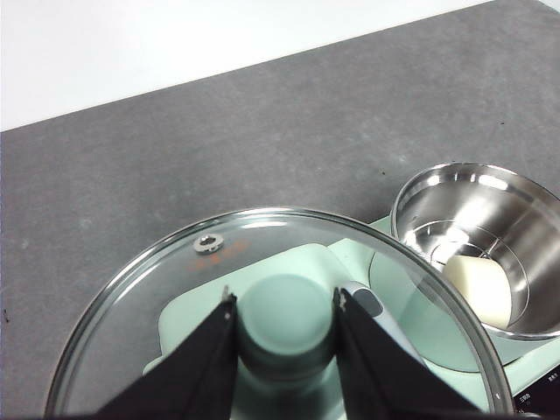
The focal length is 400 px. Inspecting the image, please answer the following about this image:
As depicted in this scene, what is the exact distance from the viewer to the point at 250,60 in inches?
25.41

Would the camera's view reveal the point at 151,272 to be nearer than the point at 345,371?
No

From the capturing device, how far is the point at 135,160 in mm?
517

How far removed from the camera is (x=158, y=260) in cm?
16.9

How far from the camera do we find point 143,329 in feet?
0.53

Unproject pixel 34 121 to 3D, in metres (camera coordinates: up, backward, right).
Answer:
(0.124, -0.552, -0.348)

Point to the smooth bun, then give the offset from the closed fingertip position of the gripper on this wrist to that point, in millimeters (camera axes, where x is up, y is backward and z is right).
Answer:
[480, 287], offset (-32, -173, 149)

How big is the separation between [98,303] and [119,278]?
0.01 meters

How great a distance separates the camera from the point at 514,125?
59.0cm

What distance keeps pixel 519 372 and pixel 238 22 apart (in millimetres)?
551

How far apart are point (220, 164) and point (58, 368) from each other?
0.40 metres

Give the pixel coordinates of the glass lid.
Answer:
[157,298]

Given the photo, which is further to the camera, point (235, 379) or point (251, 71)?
point (251, 71)

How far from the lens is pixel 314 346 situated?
99 millimetres

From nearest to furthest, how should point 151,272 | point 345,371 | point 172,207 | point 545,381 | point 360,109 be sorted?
point 345,371
point 151,272
point 545,381
point 172,207
point 360,109

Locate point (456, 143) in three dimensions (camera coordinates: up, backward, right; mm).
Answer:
(95, -564, 240)

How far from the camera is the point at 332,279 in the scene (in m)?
0.18

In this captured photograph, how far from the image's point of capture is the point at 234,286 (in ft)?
0.57

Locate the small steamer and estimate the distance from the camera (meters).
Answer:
[491, 220], 0.373 meters
